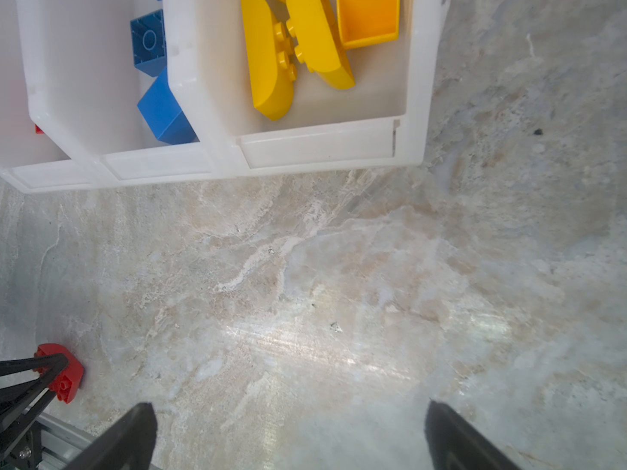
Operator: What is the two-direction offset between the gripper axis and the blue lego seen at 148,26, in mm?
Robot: Left 108 mm and up 134 mm
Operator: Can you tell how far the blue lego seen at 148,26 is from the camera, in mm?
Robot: 224 mm
